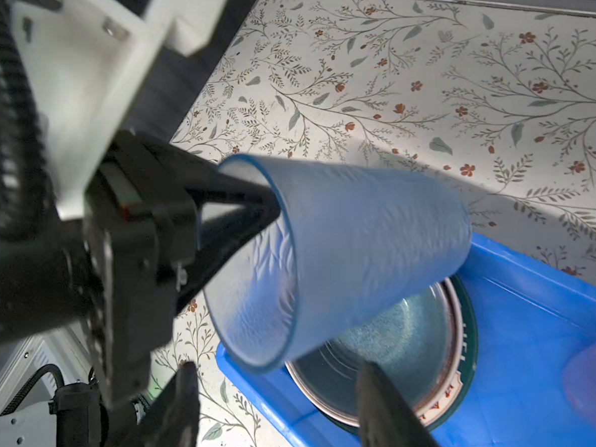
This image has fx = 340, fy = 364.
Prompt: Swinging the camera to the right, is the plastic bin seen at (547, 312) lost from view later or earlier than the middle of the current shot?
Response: Later.

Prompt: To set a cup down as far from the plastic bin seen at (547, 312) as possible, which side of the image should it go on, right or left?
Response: Left.

